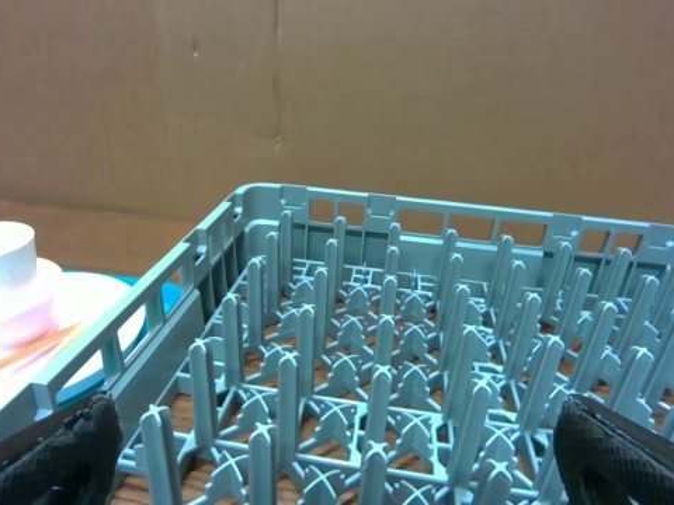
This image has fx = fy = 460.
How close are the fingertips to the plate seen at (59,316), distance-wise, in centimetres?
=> 37.7
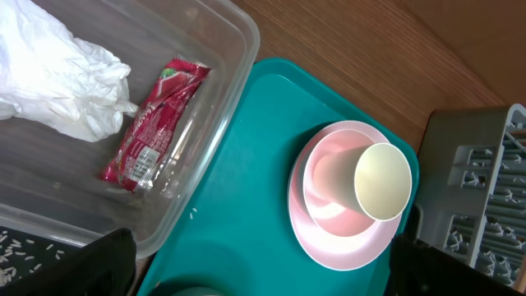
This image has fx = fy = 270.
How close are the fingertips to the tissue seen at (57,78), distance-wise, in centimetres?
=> 20.5
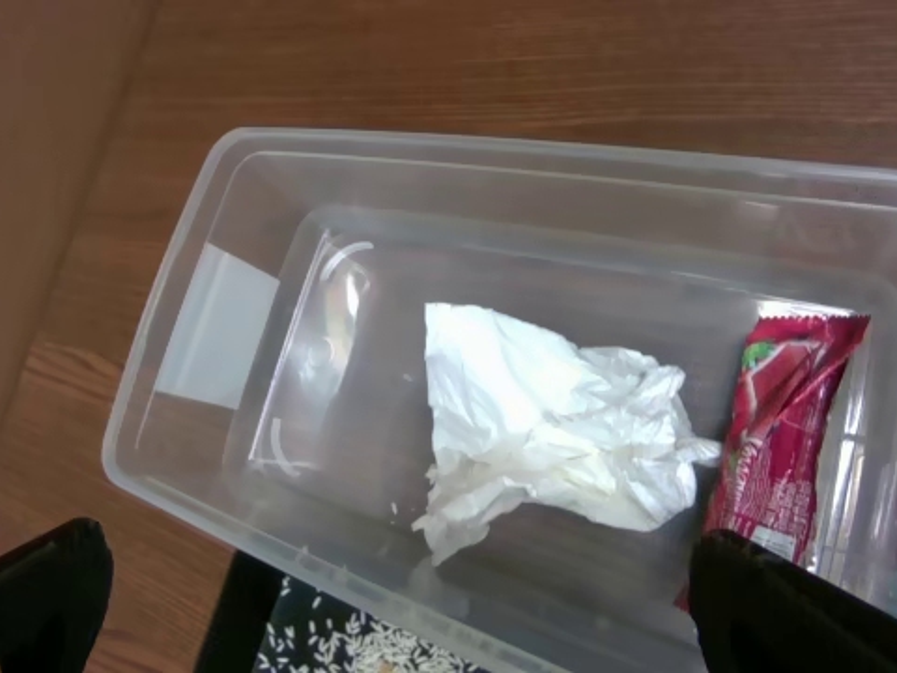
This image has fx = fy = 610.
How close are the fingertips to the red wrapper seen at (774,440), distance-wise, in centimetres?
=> 21.8
